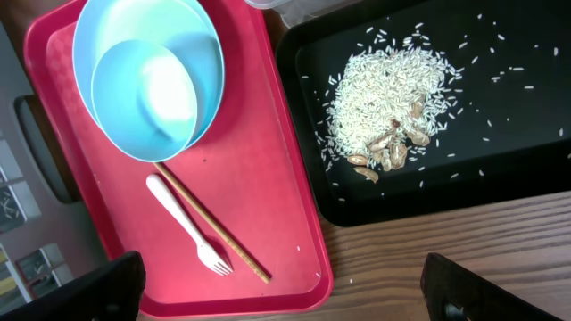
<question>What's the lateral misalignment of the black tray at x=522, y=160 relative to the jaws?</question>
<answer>0.215 m right</answer>
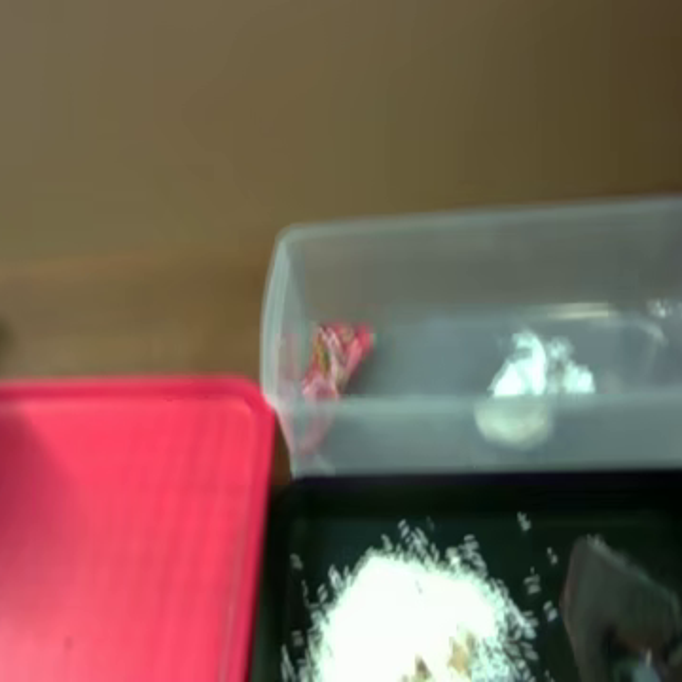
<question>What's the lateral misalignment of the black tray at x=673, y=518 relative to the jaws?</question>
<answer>0.242 m right</answer>
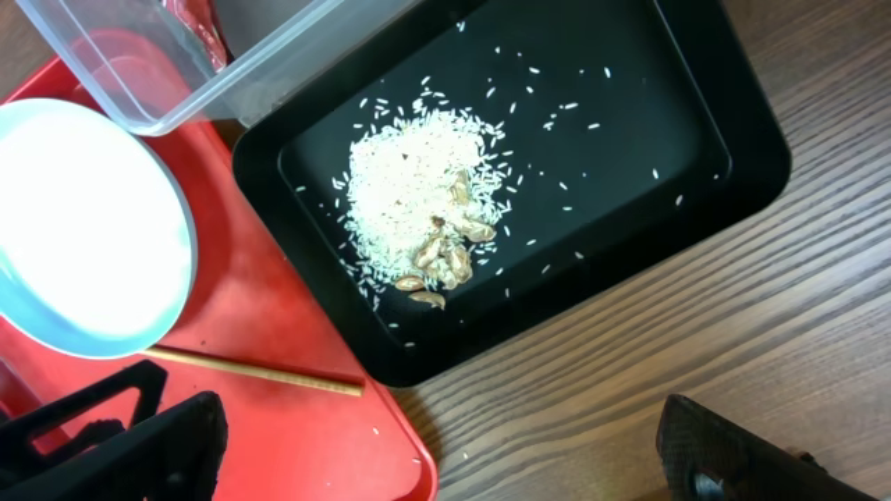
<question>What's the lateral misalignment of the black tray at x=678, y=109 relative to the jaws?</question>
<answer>0.139 m right</answer>
